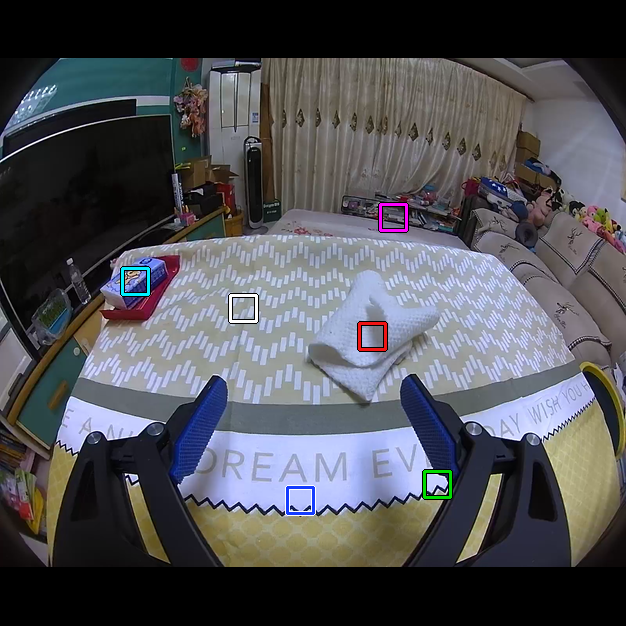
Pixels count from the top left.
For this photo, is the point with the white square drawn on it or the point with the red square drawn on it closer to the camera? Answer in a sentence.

The point with the red square drawn on it is closer.

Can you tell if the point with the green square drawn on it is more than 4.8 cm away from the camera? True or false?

true

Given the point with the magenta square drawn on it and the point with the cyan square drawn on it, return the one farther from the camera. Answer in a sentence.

The point with the magenta square drawn on it sits farther back.

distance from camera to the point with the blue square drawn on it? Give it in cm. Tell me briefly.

Estimated at 10.7 cm.

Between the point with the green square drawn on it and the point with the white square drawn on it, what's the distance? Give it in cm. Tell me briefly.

Straight line: 22.1 cm.

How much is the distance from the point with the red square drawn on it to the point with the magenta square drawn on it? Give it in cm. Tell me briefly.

Straight line: 233.5 cm.

